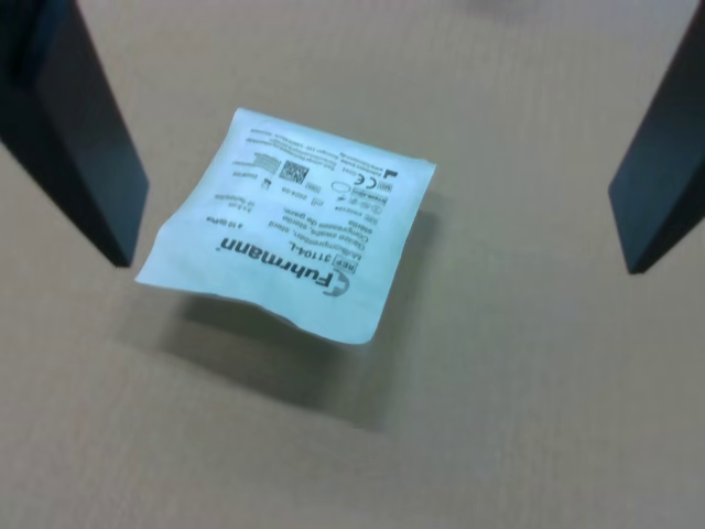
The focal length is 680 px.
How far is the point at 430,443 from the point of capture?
0.21m

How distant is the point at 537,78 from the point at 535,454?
6.88 inches

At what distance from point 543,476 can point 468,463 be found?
23 mm

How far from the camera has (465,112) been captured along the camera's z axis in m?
0.29

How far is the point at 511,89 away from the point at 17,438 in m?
0.23

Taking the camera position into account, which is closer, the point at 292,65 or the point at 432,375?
the point at 432,375

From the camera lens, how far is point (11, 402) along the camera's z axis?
200 millimetres

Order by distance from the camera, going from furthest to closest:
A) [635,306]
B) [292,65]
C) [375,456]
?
1. [292,65]
2. [635,306]
3. [375,456]

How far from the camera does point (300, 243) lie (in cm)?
21.0

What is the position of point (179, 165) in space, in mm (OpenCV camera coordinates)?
(-66, -37, 256)

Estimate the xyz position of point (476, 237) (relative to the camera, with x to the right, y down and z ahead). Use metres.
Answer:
(0.045, -0.010, 0.254)

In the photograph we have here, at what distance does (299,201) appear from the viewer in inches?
8.69

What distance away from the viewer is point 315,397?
0.692 ft

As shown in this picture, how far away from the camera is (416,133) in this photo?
11.04 inches

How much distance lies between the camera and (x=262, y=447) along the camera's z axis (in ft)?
0.66

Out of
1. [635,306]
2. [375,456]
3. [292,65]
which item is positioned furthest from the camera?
[292,65]

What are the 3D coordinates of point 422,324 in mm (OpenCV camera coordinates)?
(23, 21, 230)

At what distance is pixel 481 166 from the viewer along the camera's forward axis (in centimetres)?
27.4

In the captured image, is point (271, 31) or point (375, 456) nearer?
point (375, 456)

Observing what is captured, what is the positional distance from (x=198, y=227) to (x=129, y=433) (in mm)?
64

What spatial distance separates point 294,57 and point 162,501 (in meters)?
0.19

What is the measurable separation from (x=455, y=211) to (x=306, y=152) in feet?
0.21

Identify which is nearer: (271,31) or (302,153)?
(302,153)
